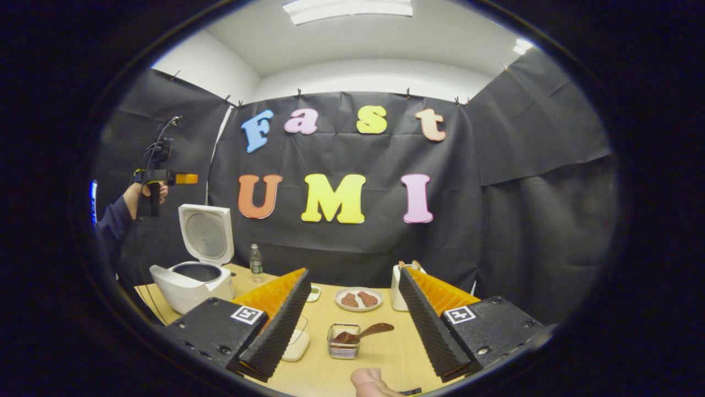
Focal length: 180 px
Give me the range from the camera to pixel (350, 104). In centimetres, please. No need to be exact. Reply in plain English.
103 centimetres, roughly.
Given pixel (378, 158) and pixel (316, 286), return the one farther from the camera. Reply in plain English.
Pixel (378, 158), it's more distant.
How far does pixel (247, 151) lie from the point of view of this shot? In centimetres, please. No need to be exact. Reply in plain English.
It's about 102 centimetres away.
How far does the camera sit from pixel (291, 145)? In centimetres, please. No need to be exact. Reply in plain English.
Close to 103 centimetres.
